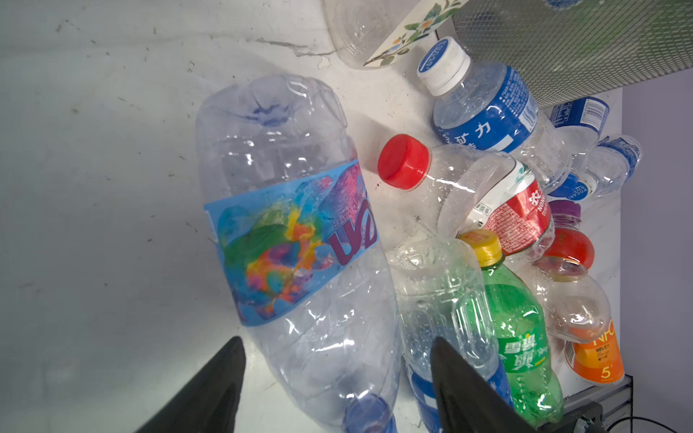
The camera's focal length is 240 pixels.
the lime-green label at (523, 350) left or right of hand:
right
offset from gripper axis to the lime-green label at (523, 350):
13.6 cm right, 7.6 cm down
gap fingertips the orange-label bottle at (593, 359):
38.0 cm
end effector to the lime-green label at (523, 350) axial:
5.4 cm
